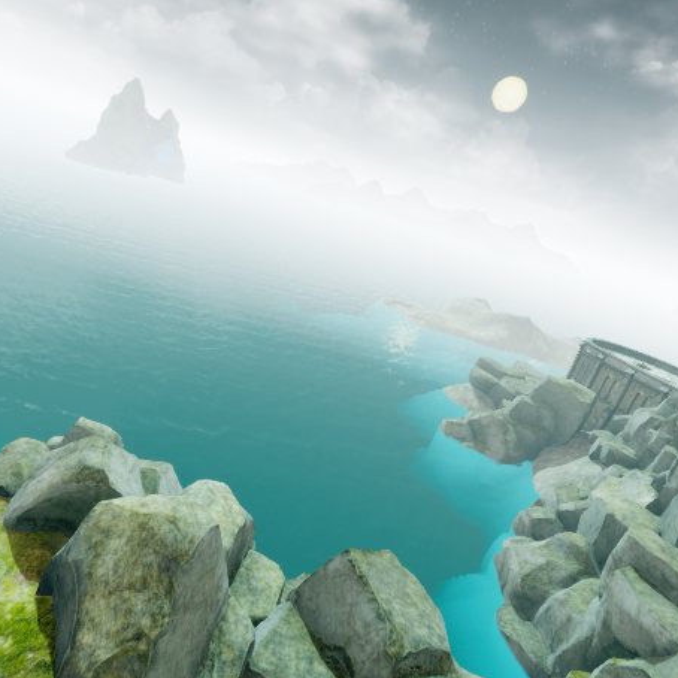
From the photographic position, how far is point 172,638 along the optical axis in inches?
468

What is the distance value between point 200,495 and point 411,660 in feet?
28.5

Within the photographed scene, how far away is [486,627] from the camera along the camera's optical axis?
28.4m

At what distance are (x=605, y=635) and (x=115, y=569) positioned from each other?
2149 centimetres

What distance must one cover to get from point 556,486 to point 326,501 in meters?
25.4

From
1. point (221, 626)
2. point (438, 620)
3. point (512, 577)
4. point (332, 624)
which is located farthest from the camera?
point (512, 577)

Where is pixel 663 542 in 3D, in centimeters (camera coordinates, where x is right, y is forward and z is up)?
(1483, 2368, -937)

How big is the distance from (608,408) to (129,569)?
2035 inches

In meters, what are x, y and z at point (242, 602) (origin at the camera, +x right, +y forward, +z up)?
(-3.27, 16.04, -8.78)

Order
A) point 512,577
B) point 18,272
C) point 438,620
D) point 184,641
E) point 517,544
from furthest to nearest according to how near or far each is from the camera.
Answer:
point 18,272
point 517,544
point 512,577
point 438,620
point 184,641

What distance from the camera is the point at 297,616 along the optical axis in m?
15.7

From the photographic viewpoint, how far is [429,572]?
144 ft

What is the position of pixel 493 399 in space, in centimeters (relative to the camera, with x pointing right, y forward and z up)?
(1767, 5740, -699)

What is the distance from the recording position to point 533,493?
143ft

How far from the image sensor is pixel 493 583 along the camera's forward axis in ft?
102

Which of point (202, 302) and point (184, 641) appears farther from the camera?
point (202, 302)

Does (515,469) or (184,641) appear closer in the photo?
(184,641)

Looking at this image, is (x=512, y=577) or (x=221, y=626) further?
(x=512, y=577)

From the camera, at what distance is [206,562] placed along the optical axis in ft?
43.5

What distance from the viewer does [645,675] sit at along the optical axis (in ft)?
64.1

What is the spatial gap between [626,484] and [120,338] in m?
61.1

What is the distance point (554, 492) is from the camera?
3828 cm

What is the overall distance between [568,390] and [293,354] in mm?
36436
